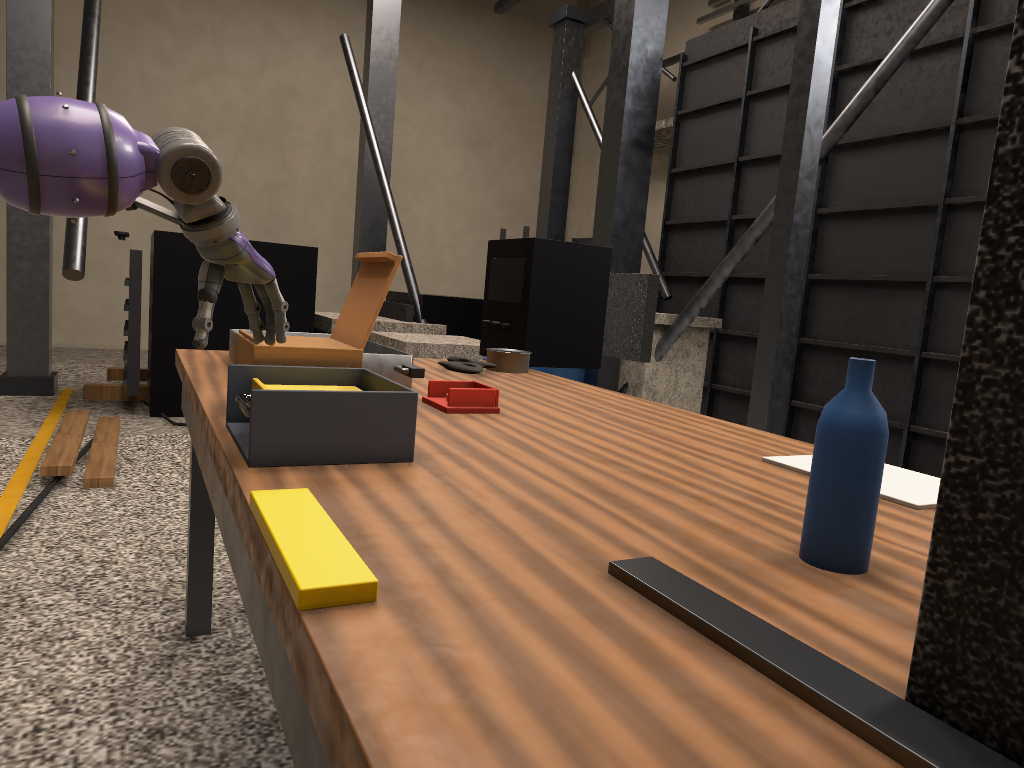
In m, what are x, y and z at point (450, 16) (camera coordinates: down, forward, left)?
(-5.392, 10.515, 0.902)

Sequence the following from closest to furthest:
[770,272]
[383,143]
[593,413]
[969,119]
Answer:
[593,413] → [770,272] → [969,119] → [383,143]

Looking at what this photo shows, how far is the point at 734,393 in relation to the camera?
632.2cm

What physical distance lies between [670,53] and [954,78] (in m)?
5.69

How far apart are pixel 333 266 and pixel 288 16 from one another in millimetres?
3309

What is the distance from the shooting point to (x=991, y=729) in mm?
412

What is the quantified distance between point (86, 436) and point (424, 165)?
725.1cm

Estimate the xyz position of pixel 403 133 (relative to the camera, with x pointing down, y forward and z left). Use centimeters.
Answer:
(-365.3, 1045.0, 158.2)

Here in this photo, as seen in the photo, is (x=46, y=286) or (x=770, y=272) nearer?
(x=770, y=272)

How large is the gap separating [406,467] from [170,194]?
43.9 centimetres

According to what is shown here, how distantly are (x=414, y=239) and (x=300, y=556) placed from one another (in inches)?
414.00

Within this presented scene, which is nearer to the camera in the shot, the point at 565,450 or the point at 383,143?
the point at 565,450

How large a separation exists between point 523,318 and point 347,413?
63.63 inches

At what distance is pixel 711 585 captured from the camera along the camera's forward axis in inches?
25.43

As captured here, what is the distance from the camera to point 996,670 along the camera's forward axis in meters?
0.41

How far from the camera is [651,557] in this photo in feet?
2.20

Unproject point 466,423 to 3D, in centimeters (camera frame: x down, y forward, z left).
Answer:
(7.4, 133.9, 8.5)

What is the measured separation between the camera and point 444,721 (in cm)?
40.8

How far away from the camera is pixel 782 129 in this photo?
590.6 centimetres

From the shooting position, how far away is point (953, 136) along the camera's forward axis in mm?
4588

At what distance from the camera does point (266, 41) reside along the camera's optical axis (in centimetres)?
944.0

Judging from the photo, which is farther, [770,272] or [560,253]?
[770,272]

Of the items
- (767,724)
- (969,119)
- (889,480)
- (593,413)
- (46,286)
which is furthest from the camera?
(46,286)
